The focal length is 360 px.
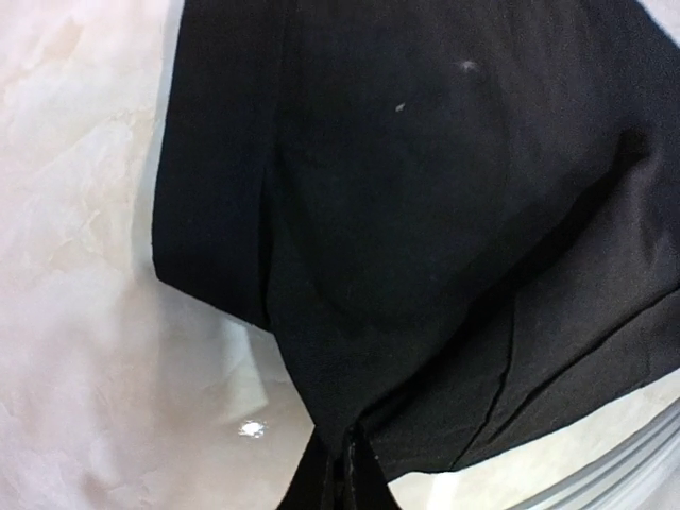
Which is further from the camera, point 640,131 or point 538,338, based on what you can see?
point 640,131

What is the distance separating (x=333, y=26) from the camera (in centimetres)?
11.1

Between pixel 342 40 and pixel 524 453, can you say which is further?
pixel 524 453

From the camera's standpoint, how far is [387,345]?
117mm

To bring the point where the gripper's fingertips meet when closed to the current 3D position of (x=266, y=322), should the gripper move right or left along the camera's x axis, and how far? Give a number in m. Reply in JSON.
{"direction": "left", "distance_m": 0.023}

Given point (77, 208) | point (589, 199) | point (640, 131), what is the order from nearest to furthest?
point (77, 208) < point (589, 199) < point (640, 131)

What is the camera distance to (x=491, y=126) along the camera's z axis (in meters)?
0.133

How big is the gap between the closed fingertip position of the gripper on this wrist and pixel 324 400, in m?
0.013

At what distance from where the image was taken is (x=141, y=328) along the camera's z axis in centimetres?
10.9

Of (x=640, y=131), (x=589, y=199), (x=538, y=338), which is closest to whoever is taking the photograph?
(x=538, y=338)

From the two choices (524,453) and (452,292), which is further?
(524,453)

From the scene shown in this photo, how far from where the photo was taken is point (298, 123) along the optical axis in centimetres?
11.1

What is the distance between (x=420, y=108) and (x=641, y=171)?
14.5cm

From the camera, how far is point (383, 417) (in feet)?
0.366

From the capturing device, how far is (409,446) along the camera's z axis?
11.3 centimetres

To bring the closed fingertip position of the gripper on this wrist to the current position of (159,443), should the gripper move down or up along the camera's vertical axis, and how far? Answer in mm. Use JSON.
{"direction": "down", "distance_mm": 19}

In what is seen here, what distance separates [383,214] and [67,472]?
16.0cm

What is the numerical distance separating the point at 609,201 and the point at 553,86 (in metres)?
0.066

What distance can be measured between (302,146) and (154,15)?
8.2 centimetres

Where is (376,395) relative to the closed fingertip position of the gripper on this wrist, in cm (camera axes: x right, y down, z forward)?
(1.2, -0.5, 1.8)

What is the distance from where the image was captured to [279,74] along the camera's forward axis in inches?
4.25

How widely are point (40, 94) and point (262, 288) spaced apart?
0.367 ft

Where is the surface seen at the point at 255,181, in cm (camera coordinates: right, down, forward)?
(-2.5, -2.1, 10.7)

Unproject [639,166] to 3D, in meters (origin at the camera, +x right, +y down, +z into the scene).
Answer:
(0.174, -0.048, 0.154)

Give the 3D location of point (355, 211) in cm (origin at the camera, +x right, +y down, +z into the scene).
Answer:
(0.6, -1.2, 11.6)

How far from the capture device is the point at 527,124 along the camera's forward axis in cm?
14.1

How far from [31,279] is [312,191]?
10.5 cm
